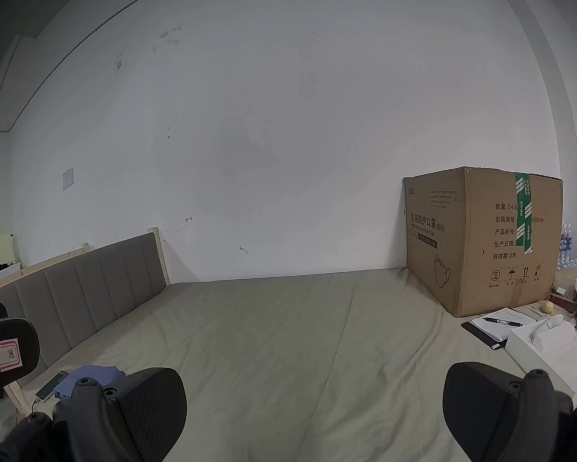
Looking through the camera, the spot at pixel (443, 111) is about 102.7 cm away.
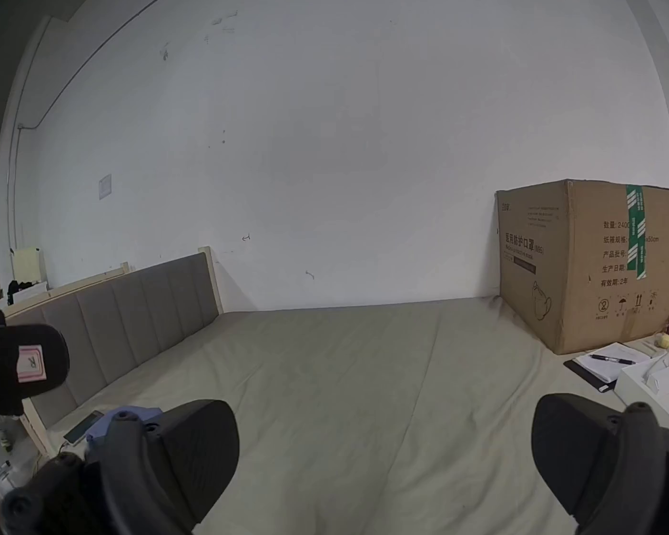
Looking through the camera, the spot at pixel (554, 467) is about 5.0 cm away.
